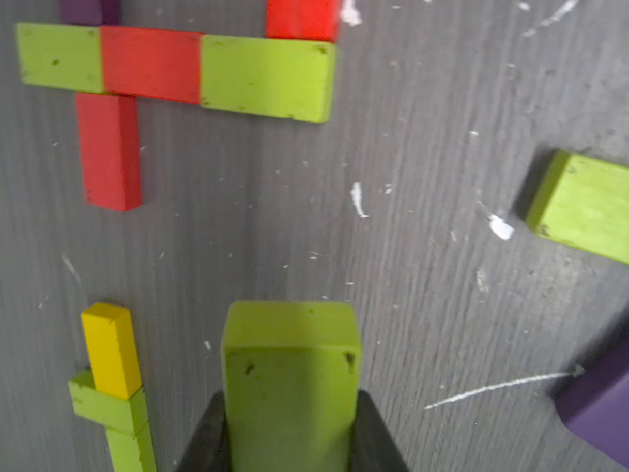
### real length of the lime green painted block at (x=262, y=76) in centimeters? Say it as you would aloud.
Six centimetres

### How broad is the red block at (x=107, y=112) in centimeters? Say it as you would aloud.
Three centimetres

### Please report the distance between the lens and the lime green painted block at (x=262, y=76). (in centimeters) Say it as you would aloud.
Fifteen centimetres

